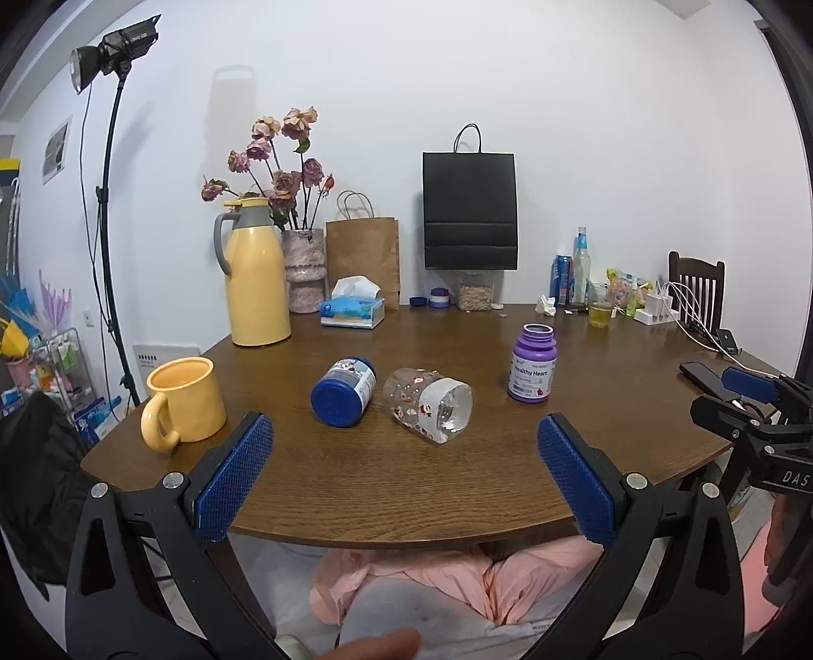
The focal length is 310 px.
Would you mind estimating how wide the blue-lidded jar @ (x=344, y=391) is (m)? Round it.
0.06m
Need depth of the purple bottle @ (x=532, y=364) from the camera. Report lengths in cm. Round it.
38cm
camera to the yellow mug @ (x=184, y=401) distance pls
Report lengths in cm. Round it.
28cm
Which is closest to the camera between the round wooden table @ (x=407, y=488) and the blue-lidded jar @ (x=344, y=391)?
The round wooden table
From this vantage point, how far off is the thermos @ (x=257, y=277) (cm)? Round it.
57cm
